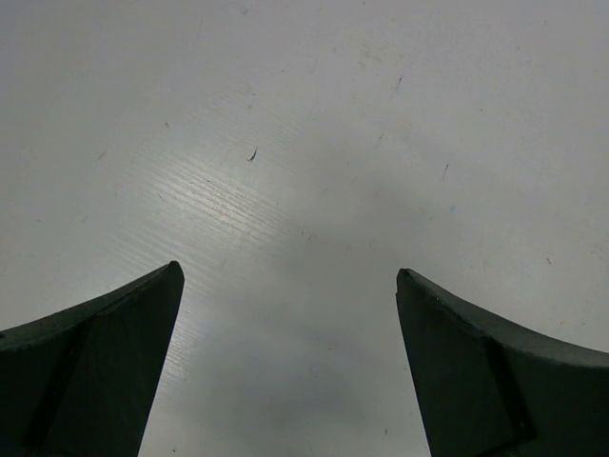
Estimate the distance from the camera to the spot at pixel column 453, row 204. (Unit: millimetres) ~320 mm.
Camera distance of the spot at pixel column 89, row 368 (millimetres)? ~86 mm.
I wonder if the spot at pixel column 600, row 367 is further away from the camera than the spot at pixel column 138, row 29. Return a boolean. False
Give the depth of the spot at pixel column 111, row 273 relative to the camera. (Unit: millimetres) ~269 mm.
